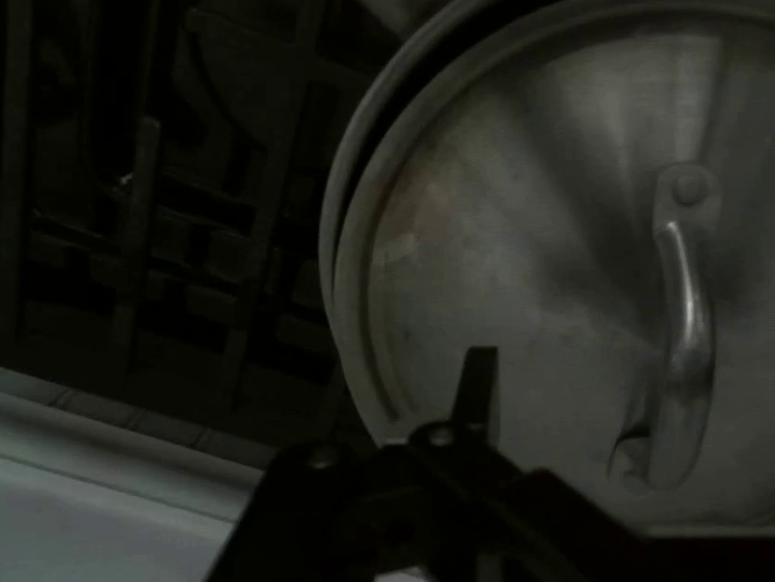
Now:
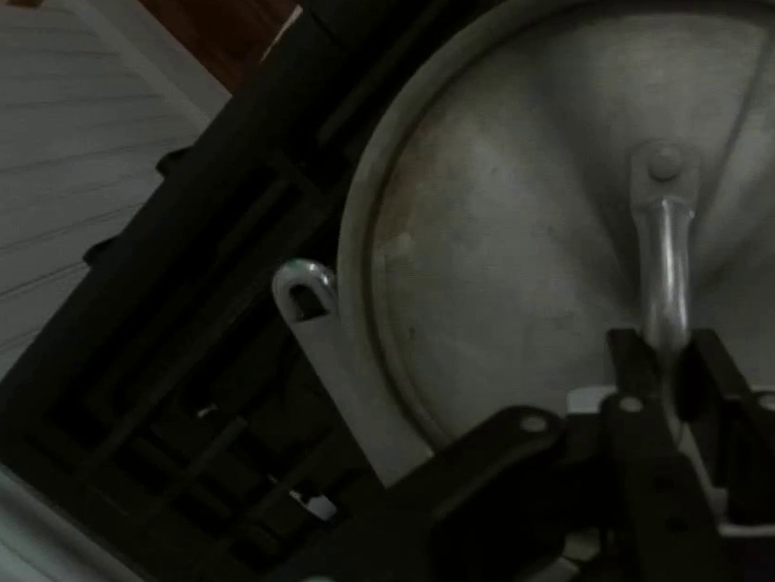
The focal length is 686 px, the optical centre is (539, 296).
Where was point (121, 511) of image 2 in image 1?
[89, 349]
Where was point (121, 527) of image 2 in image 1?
[97, 370]
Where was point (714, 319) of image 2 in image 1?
moved
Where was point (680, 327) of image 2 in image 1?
moved
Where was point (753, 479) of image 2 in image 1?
on the gripper
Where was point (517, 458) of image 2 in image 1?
on the gripper
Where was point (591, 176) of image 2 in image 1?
moved
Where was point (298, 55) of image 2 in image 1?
out of view
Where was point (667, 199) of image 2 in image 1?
moved
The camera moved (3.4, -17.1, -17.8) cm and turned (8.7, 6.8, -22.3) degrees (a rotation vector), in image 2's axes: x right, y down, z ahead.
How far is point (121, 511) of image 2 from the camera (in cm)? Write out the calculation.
In image 1: (89, 349)
Lens distortion: small
Corrected for the turn = (89, 349) rotated by (-8.7, -6.8, 22.3) degrees = (-44, 252)
Shift in y = 252 − 511 = -259 px
Pixels from centre = 252 − 296 = -44 px
Depth = (focal length × move down − pixels from centre × move ahead) ÷ shift = (686 × (-17.1) − (-44) × (-17.8)) ÷ (-259) = (-11730.6 − 783.2) ÷ (-259) = -12513.8 ÷ (-259) = 48.3 cm
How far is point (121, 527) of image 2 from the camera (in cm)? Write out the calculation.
In image 1: (97, 370)
Lens distortion: small
Corrected for the turn = (97, 370) rotated by (-8.7, -6.8, 22.3) degrees = (-47, 277)
Shift in y = 277 − 527 = -250 px
Pixels from centre = 277 − 296 = -19 px
Depth = (focal length × move down − pixels from centre × move ahead) ÷ shift = (686 × (-17.1) − (-19) × (-17.8)) ÷ (-250) = (-11730.6 − 338.2) ÷ (-250) = -12068.8 ÷ (-250) = 48.3 cm
